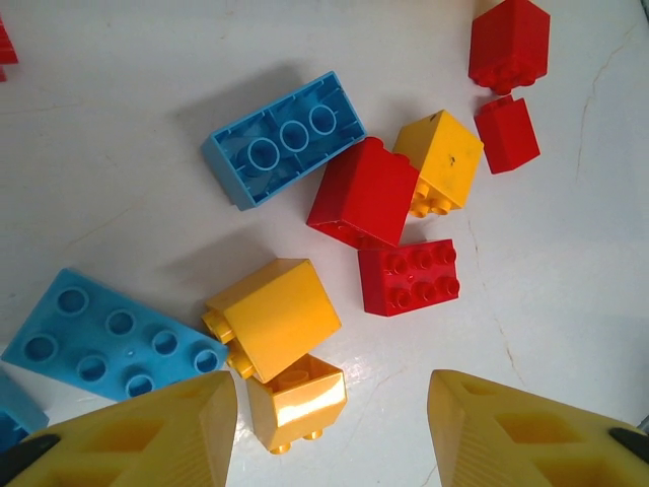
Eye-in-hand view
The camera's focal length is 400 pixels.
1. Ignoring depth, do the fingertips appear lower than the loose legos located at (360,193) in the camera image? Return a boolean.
true
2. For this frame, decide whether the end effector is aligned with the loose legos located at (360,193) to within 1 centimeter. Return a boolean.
false
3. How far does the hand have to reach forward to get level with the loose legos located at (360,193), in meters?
~0.090 meters
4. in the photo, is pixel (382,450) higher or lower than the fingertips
lower
